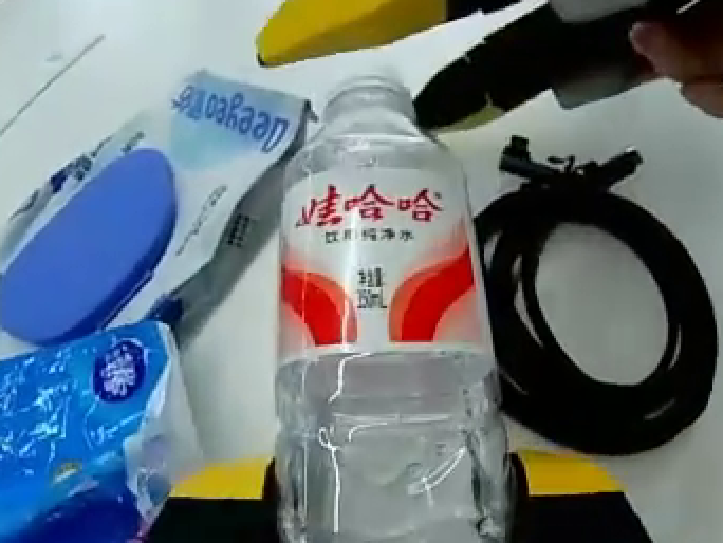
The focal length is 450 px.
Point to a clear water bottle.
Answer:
(383,383)

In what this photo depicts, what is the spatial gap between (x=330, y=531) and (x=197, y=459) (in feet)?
0.187

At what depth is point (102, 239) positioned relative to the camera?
0.168 m

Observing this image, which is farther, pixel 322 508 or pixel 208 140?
pixel 208 140

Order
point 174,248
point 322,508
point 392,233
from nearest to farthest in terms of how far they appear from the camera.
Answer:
1. point 322,508
2. point 392,233
3. point 174,248

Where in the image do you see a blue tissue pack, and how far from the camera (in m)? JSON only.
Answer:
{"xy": [41, 457], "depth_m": 0.107}

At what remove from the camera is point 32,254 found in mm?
169

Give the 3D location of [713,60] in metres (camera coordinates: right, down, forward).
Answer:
(0.098, -0.060, 0.086)

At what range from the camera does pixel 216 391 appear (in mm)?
145

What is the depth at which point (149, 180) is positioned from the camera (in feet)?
0.600

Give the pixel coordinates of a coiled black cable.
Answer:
[590, 309]

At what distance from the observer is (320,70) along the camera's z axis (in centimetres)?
23.4

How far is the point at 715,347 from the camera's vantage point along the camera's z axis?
13.1cm

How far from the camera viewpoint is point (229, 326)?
157 millimetres

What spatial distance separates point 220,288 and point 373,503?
0.360ft

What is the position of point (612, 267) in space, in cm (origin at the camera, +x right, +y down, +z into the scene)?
(9.9, -0.2, 15.7)

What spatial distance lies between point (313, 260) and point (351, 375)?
0.094ft

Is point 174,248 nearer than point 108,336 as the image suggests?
No

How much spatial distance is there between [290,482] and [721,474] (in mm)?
151

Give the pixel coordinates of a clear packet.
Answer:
[115,225]

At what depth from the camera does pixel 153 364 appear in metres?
0.123
